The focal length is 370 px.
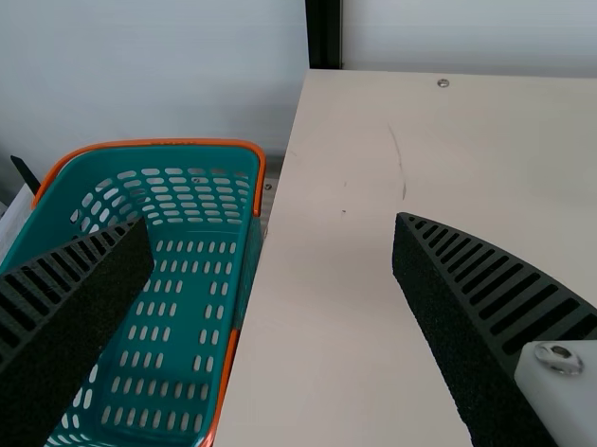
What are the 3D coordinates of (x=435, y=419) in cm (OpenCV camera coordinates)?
(10.5, 15.1, 28.4)

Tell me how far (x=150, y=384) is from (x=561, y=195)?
507mm

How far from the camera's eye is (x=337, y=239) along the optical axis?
37.2cm

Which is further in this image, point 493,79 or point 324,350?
point 493,79

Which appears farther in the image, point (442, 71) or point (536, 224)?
point (442, 71)

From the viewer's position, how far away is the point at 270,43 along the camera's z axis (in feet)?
1.649

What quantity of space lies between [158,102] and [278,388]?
20.01 inches

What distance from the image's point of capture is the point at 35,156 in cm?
78.1

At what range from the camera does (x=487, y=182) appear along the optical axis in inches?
15.37

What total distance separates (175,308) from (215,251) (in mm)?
96

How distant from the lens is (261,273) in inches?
14.17

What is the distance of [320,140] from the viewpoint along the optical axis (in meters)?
0.437

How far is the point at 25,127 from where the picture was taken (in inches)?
27.70

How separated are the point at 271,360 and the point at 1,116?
730 mm

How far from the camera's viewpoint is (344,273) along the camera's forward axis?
1.159 ft

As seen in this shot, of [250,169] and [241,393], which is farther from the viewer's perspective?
[250,169]

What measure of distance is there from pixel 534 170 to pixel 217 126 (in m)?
0.480

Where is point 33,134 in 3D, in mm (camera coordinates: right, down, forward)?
(-524, -175, 719)

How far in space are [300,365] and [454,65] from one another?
449mm

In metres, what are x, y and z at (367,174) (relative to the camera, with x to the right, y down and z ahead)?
(0.076, -0.054, 0.408)

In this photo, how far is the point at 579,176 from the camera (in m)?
0.383
